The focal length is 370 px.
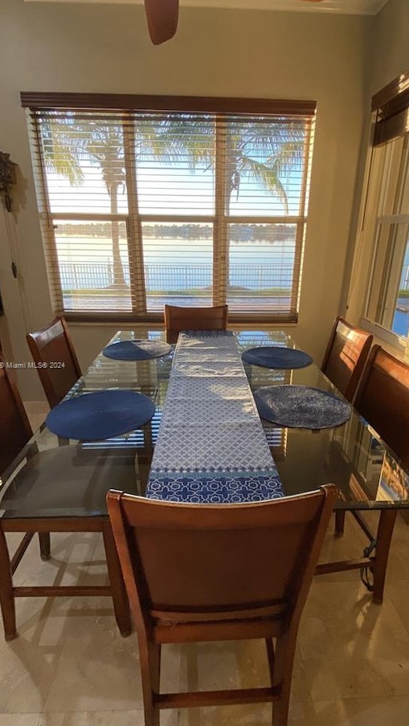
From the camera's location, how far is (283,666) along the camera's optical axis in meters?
0.89

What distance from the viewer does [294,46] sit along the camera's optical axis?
2.35m

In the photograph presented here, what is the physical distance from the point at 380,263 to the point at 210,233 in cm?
121

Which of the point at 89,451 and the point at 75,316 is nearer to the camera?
the point at 89,451

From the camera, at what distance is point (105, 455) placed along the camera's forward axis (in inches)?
48.1

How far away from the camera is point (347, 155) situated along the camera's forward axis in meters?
2.51

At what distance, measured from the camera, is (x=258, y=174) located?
103 inches

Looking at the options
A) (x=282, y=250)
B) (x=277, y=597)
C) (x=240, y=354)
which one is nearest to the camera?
(x=277, y=597)

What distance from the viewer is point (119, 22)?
2.30m

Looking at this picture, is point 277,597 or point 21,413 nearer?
point 277,597

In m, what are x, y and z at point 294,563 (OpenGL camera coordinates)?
(0.19, -0.43, -0.78)

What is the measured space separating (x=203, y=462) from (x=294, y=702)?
2.65ft

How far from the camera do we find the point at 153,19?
1.44 metres

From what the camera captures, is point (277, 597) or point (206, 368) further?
point (206, 368)

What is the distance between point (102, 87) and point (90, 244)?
3.20ft

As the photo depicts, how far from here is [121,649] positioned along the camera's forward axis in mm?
1273

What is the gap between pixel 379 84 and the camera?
223cm

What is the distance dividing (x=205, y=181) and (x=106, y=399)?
74.4 inches

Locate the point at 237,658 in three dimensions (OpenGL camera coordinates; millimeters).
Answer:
(112, -994, -1237)

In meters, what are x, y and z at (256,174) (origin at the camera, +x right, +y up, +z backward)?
(0.37, 1.33, -2.62)

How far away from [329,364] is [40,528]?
5.09 ft

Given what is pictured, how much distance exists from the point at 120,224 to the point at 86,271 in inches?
16.9

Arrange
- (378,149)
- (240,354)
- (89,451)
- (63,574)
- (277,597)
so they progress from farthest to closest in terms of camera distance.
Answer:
(378,149), (240,354), (63,574), (89,451), (277,597)
